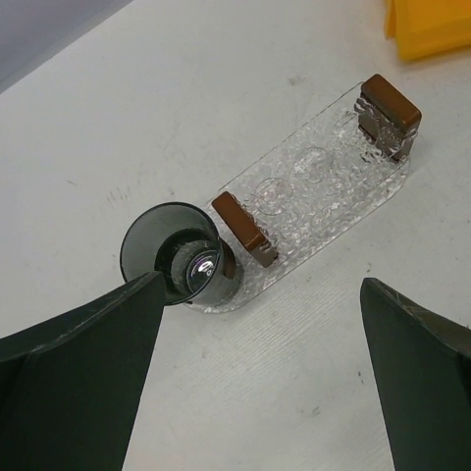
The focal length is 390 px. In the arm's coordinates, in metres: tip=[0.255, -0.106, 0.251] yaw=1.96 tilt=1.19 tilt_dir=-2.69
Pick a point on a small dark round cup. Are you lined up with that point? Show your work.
Small dark round cup: pixel (174, 239)
Going straight down, the gripper lands at: (310, 328)
Offset right in the image ~ -0.116 m
Offset up in the image ~ 0.075 m
Image right, in the arm's axes = (cos(yaw), sin(yaw)) = (cos(1.96), sin(1.96)) = (-0.379, 0.925)
Image up, in the arm's axes = (-sin(yaw), cos(yaw)) = (-0.925, -0.379)
Move = offset right * image right + offset up * image up = -0.116 * (-0.379, 0.925) + 0.075 * (-0.925, -0.379) = (-0.025, -0.136) m
Target = tip + move = (0.255, -0.106) + (-0.025, -0.136) = (0.230, -0.242) m
Length of the move = sqrt((-0.025)**2 + (-0.136)**2) = 0.138 m
Lined up (within 0.02 m)? 0.138 >= 0.02, so no
